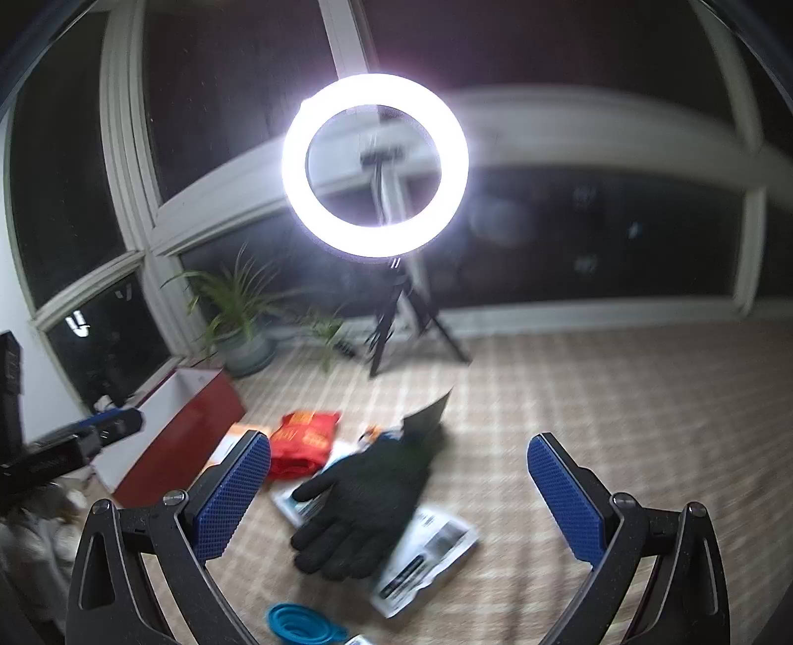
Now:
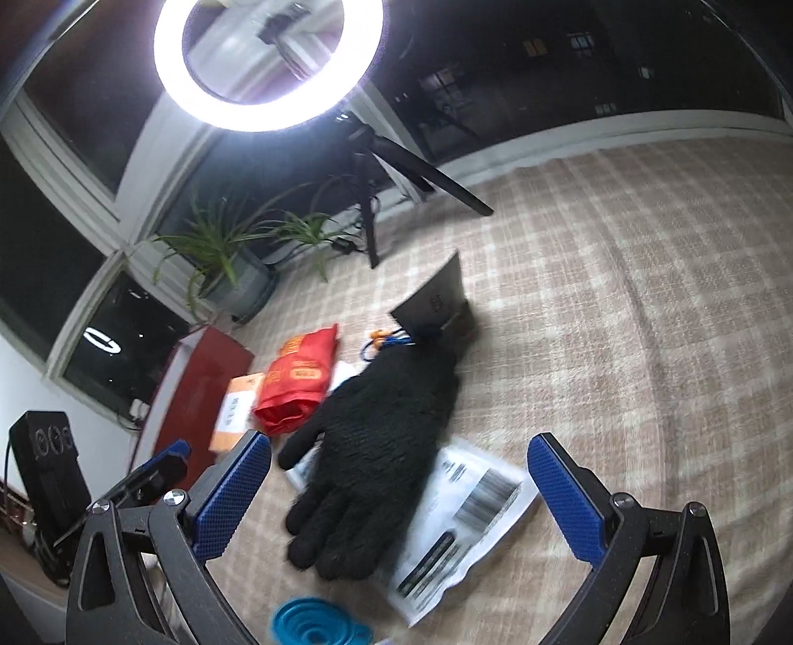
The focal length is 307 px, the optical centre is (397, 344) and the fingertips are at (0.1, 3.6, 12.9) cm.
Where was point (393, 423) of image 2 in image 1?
[389, 486]
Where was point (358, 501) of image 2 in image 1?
[360, 530]
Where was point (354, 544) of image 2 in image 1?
[357, 556]
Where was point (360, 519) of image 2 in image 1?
[362, 541]
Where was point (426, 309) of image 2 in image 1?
[421, 421]
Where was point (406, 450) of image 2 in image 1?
[398, 503]
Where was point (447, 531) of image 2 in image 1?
[419, 555]
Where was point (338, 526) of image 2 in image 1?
[341, 545]
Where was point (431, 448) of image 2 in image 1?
[413, 505]
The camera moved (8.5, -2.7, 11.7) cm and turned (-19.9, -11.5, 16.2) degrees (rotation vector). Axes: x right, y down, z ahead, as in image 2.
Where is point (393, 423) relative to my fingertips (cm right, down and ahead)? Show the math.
Match in image 1: (389, 486)
Lens distortion: small
Without the rotation = (389, 486) rotated by (19.9, 11.5, -16.2) degrees = (472, 362)
Shift in x = 472 − 393 = 79 px
Pixels from centre = 472 − 397 = 75 px
Depth = (focal length × move right − pixels from centre × move ahead) / shift = (307 × 8.5 − 75 × 11.7) / 79 = (2609.5 − 877.5) / 79 = 1732 / 79 = 21.9 cm
Right of the camera ≈ -0.3 cm
Down from the camera ≈ 5.8 cm
Offset = (right, down, depth) − fingertips = (-0.3, 5.8, 21.9) − (0.1, 3.6, 12.9) = (-0.4, 2.2, 9.0) cm
Would closing now pinch that exact spot? no
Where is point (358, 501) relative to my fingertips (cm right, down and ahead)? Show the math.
Match in image 1: (360, 530)
Lens distortion: too large to triangulate
Depth by eye ≈ 18.6 cm
Right of the camera ≈ -2.6 cm
Down from the camera ≈ 10.6 cm
Offset = (right, down, depth) − fingertips = (-2.6, 10.6, 18.6) − (0.1, 3.6, 12.9) = (-2.7, 7.0, 5.7) cm
Would closing now pinch that exact spot? no
